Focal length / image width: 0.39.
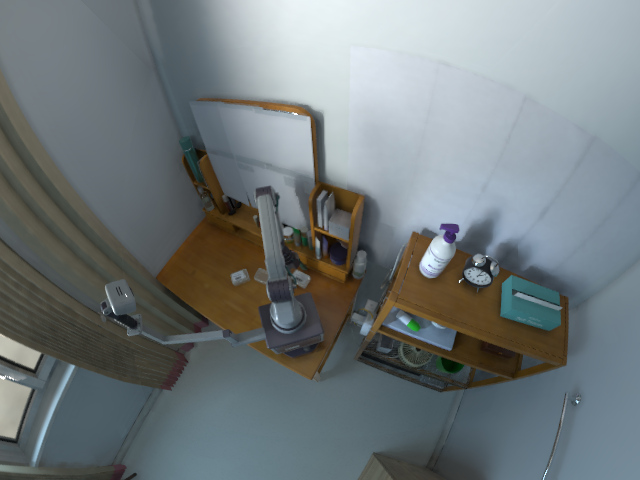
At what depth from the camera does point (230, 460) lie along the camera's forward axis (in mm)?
1186

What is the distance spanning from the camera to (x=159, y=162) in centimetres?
101.0

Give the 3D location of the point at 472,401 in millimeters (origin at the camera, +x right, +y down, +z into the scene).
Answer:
(952, 1009, 1148)

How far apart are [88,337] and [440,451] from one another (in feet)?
6.888

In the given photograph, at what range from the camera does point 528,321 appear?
562 mm

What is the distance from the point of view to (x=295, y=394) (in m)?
1.489

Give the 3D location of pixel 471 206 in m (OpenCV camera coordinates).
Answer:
(0.450, -0.099, 0.653)

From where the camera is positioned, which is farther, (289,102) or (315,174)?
(315,174)

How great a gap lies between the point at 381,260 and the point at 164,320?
1346 millimetres

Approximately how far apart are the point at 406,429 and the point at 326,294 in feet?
3.871

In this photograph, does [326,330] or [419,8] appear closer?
[419,8]

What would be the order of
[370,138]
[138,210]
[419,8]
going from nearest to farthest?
1. [419,8]
2. [370,138]
3. [138,210]

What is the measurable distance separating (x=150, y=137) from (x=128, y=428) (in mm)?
2024

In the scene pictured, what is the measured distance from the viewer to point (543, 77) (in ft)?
0.964

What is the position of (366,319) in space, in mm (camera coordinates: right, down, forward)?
(186, 317, 963)

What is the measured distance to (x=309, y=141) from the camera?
71.7cm

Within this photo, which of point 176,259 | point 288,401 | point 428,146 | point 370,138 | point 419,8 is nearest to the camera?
point 419,8

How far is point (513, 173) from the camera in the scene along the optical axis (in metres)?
0.501

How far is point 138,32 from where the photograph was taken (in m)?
0.578

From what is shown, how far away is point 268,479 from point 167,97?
228.6cm

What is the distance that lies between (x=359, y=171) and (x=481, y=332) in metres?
0.617

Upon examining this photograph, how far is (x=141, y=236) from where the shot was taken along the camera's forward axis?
1055 mm

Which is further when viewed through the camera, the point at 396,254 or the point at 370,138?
the point at 396,254
